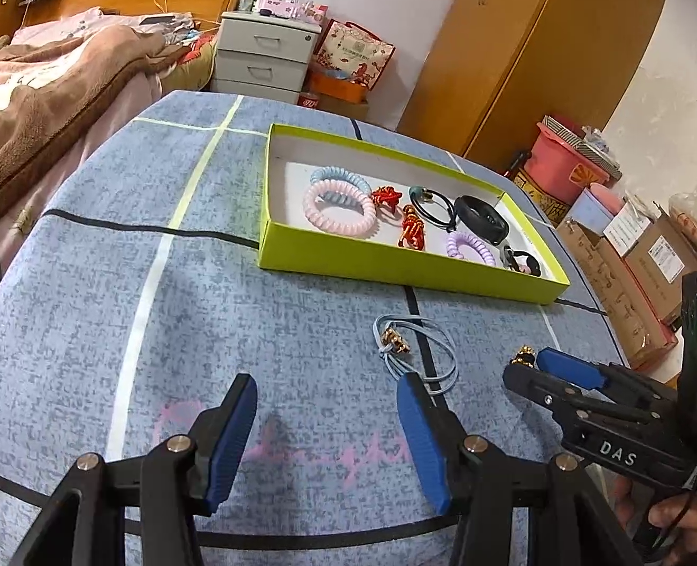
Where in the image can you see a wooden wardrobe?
(530,38)

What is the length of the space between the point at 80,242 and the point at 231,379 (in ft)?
0.412

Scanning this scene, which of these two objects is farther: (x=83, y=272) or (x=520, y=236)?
(x=520, y=236)

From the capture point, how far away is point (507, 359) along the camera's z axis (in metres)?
0.210

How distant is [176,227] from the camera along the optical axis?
180 millimetres

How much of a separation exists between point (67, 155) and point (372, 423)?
58.4cm

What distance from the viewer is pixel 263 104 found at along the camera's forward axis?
36.5 cm

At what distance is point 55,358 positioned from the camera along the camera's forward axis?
0.329 feet

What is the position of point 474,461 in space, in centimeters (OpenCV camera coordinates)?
(3.3, 4.5, 7.0)

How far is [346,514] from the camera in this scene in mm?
110

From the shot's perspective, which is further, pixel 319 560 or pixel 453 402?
pixel 453 402

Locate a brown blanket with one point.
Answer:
(13, 107)

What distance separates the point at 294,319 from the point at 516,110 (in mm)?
1190

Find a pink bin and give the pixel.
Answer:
(570, 162)

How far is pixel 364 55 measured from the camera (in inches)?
51.94

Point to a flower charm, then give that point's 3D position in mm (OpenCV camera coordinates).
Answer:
(393, 339), at (24, 30, 168)

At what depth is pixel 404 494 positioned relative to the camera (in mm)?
122

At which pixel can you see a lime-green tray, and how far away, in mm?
(383, 265), 196 mm

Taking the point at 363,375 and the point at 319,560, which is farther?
the point at 363,375

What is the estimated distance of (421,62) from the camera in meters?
1.485

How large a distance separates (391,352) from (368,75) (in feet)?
5.392

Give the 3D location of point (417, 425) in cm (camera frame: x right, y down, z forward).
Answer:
(2.2, 4.4, 9.3)
